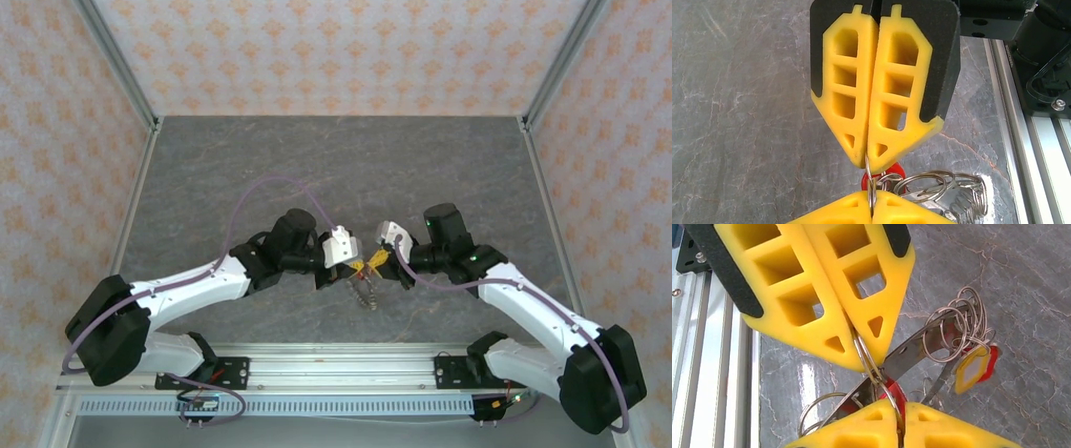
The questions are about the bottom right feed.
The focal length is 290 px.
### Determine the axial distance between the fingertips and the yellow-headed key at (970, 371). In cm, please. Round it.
5 cm

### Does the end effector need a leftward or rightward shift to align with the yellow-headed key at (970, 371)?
right

